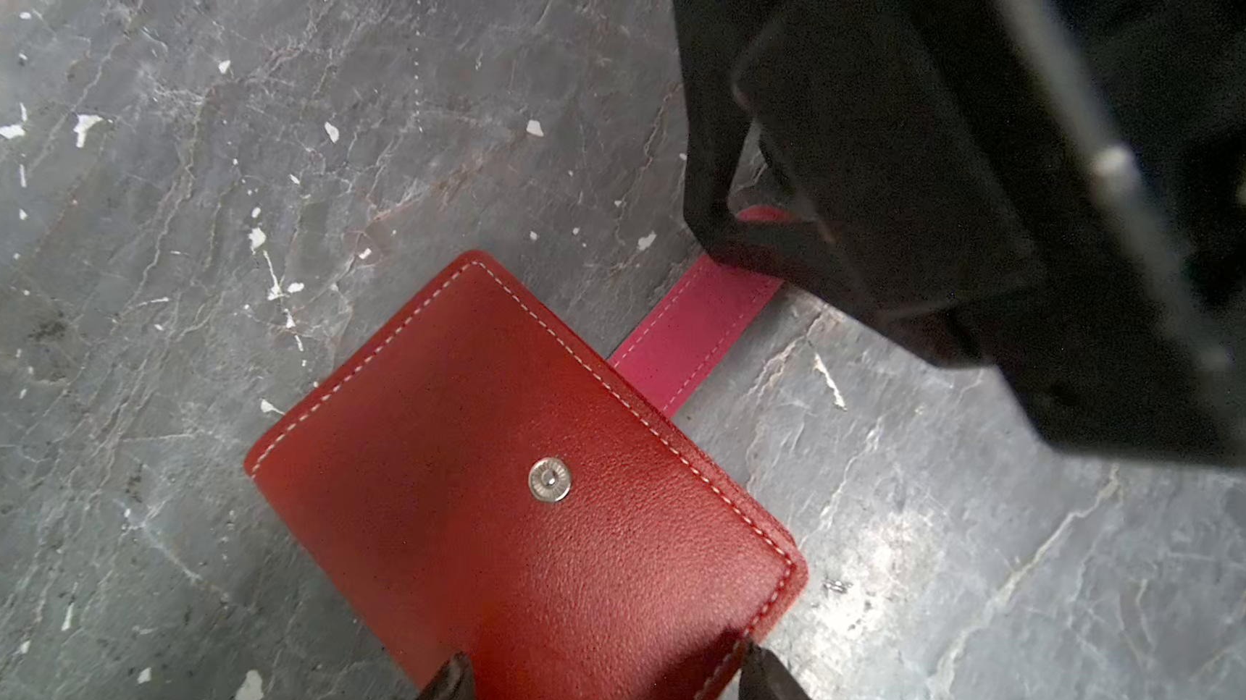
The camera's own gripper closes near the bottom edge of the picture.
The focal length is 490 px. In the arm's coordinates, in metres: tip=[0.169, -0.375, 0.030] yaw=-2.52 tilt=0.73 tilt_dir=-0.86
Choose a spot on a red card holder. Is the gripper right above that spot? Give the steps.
Red card holder: at (603, 599)
Where the gripper would land: (606, 690)
Offset right in the image: about -0.001 m
Offset up in the image: about 0.016 m
Image right, in the arm's axes = (cos(yaw), sin(yaw)) = (cos(-2.52), sin(-2.52)) = (-0.813, -0.582)
Image up, in the arm's axes = (-sin(yaw), cos(yaw)) = (0.582, -0.813)
Move = offset right * image right + offset up * image up = -0.001 * (-0.813, -0.582) + 0.016 * (0.582, -0.813) = (0.010, -0.012) m
Target = tip + move = (0.169, -0.375) + (0.010, -0.012) = (0.179, -0.387) m
Distance to move = sqrt(0.010^2 + (-0.012)^2) = 0.016 m
Lined up (within 0.02 m)? 0.016 < 0.02, so yes
